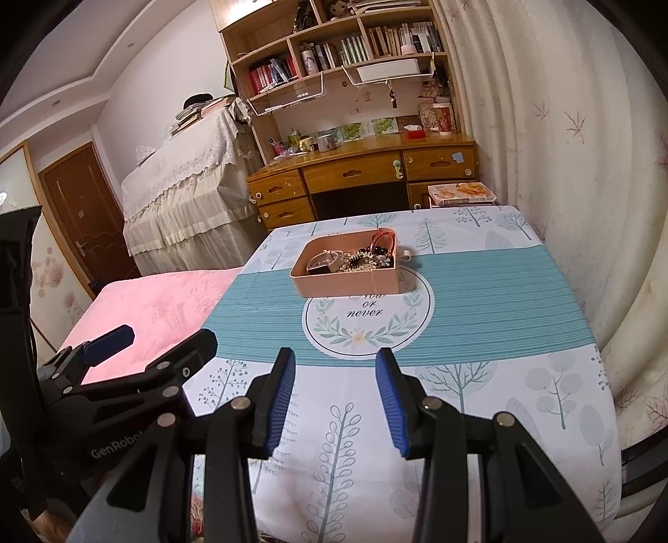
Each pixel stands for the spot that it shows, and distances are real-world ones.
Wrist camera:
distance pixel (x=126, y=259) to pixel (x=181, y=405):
357.9cm.
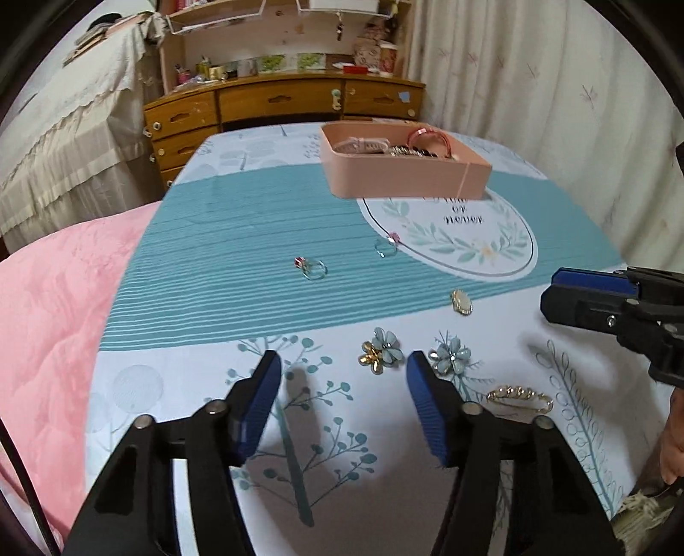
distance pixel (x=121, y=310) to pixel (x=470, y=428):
22.7cm.
